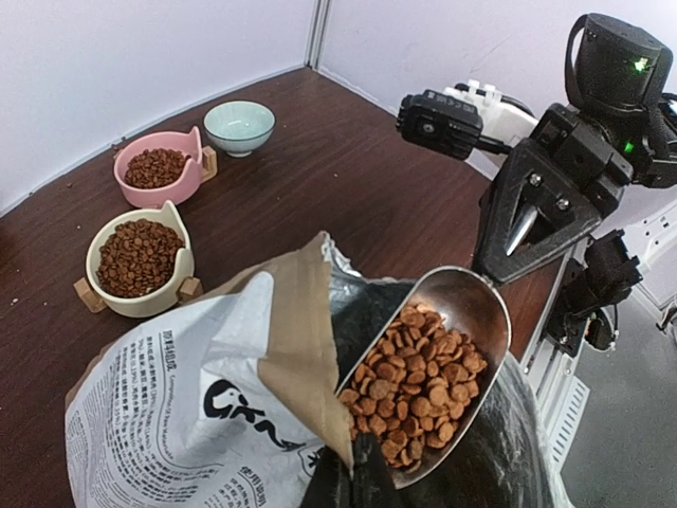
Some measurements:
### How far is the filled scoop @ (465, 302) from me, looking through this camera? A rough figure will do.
The filled scoop @ (465, 302) sits about 7 inches away.

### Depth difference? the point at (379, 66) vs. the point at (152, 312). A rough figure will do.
14 inches, approximately.

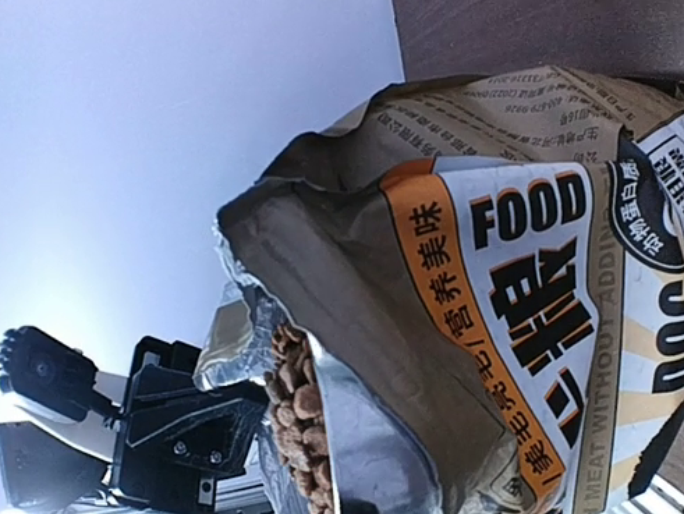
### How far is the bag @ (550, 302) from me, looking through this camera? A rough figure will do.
The bag @ (550, 302) sits about 7 inches away.

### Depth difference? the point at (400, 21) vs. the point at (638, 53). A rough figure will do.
14 inches, approximately.

